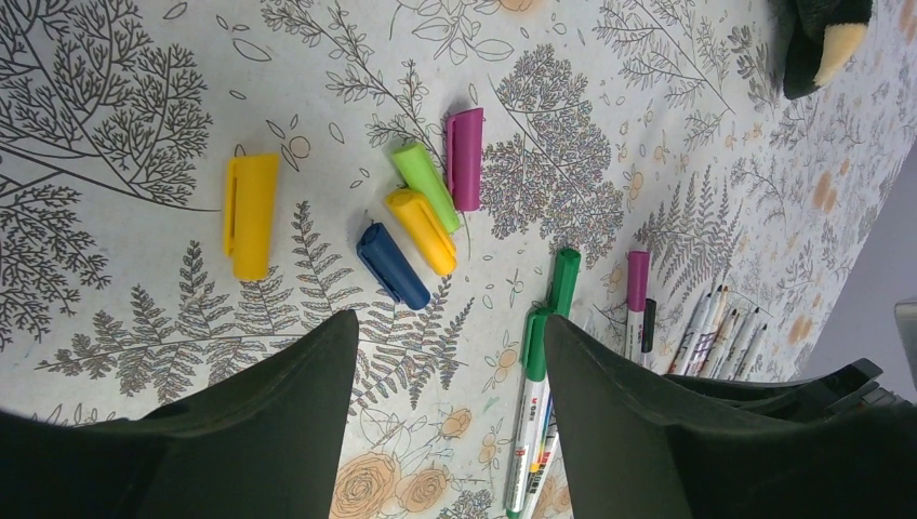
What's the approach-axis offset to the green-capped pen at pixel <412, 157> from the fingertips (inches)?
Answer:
For the fingertips to be even with the green-capped pen at pixel <412, 157>, the arm must advance 2.4 inches.
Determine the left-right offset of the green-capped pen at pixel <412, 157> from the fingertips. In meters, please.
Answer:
The left/right displacement of the green-capped pen at pixel <412, 157> relative to the tool tip is 0.016 meters left.
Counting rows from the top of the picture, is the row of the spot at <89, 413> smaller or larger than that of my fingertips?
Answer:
The row number is larger for the spot at <89, 413>.
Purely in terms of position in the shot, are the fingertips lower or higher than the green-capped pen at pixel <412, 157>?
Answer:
The fingertips are lower in the shot.
